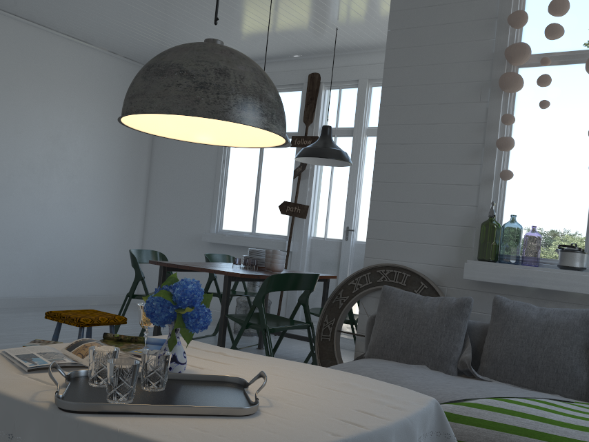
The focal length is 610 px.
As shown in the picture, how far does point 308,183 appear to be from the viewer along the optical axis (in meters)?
7.97

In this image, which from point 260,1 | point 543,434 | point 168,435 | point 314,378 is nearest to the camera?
point 168,435

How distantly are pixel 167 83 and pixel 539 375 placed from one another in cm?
261

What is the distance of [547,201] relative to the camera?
408 cm

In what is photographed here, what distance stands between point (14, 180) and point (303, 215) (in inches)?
147

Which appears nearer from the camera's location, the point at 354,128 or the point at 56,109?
the point at 354,128

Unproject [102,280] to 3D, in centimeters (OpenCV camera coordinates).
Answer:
(-285, 89, 913)

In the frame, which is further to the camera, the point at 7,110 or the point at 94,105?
the point at 94,105

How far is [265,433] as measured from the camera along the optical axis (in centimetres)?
162

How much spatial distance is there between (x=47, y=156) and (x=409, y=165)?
5581mm

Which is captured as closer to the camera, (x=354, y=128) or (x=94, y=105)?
(x=354, y=128)

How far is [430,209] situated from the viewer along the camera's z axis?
449cm

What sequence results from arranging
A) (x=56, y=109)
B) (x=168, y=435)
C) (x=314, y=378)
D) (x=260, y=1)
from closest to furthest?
(x=168, y=435) < (x=314, y=378) < (x=260, y=1) < (x=56, y=109)

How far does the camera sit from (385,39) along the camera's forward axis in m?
7.20

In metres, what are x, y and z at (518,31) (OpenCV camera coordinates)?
(1.56, -1.32, 4.28)

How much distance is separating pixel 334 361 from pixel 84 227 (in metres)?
5.43

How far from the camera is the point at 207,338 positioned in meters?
7.06

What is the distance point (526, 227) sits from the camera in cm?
415

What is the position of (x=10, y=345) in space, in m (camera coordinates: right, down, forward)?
(-2.64, 1.16, 5.72)

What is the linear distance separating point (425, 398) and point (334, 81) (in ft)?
20.3

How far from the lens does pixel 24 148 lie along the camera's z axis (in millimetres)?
8035

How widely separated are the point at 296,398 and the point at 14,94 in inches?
283

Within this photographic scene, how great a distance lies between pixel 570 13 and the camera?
411 cm
